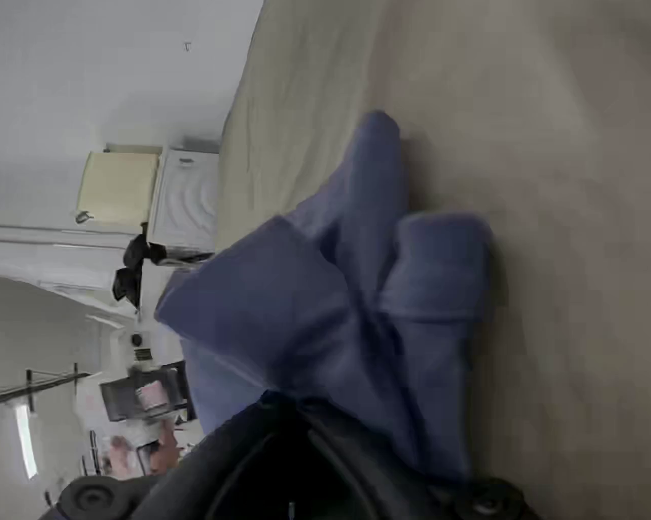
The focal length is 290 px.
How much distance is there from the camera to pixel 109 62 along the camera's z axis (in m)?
0.803

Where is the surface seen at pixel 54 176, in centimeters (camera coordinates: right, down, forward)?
(-200.7, -63.7, 142.6)

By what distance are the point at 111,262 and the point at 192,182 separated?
1128mm

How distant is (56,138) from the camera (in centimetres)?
110.8

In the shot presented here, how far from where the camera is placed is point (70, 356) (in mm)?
3031

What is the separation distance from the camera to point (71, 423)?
2.402 meters

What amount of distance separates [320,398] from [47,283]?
2778 millimetres

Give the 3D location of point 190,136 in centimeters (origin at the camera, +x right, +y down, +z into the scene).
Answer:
(-75.3, -70.9, 140.8)

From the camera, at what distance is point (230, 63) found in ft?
3.221

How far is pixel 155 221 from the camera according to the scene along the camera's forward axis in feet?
3.881

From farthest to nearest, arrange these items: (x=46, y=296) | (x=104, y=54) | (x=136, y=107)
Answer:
(x=46, y=296) → (x=136, y=107) → (x=104, y=54)

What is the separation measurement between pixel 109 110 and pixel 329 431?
1.707m

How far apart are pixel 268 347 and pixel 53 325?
5.113 meters

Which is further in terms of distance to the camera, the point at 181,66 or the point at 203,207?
the point at 203,207

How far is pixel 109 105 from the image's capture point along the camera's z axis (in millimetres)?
1039

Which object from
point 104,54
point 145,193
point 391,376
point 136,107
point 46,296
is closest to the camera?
point 391,376

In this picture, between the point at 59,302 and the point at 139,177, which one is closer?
the point at 139,177

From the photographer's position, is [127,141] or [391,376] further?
[127,141]

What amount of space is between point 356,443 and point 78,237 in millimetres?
2515

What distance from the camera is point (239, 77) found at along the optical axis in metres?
1.064

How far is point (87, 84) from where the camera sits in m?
0.865

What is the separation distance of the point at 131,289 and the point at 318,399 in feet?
4.472

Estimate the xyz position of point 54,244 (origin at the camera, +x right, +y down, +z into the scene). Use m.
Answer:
(-2.119, -0.122, 1.573)
